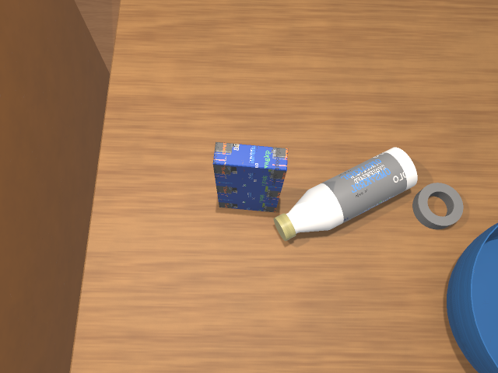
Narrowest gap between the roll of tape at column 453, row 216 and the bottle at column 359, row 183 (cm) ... 1
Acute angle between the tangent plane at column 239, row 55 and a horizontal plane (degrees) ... 0
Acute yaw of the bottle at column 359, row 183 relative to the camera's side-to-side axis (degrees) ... 27
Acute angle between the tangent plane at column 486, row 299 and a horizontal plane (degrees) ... 0
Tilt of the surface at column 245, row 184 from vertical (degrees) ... 0
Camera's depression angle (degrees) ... 71
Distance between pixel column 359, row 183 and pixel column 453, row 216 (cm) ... 13
